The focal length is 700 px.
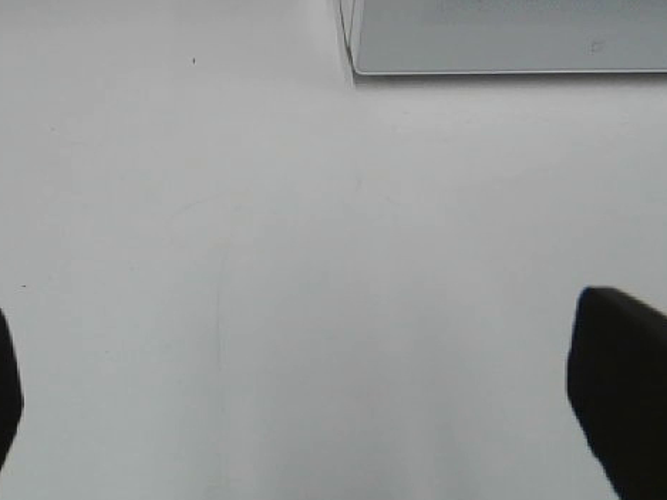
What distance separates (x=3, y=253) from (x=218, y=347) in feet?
0.49

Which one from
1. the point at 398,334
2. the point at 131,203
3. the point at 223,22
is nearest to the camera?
the point at 398,334

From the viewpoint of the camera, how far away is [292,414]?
37.4 cm

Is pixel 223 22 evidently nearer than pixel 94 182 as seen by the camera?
No

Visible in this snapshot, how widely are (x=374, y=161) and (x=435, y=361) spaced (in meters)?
0.16

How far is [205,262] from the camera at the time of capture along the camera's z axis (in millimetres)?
429

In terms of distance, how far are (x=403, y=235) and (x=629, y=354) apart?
0.34m

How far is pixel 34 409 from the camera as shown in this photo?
365mm

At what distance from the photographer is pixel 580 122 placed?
1.725 feet

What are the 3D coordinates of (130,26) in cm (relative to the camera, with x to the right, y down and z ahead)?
(-16.8, -18.5, 56.6)

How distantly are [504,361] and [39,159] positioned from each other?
32.8cm

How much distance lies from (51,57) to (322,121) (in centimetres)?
22.1

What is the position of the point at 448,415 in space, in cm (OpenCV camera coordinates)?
(6.1, 8.7, 38.1)

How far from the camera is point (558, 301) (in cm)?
43.0

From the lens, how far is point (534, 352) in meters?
0.41

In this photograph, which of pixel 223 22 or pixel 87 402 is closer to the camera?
pixel 87 402

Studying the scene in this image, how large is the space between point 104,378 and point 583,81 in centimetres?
41.4

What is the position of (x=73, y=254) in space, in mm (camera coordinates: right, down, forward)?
(-160, 3, 424)

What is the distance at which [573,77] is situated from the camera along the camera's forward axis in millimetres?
556

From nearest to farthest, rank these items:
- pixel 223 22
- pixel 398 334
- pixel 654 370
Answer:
pixel 654 370 → pixel 398 334 → pixel 223 22

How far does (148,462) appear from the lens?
353mm

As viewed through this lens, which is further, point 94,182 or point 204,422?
point 94,182

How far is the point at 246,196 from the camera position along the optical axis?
0.46 meters
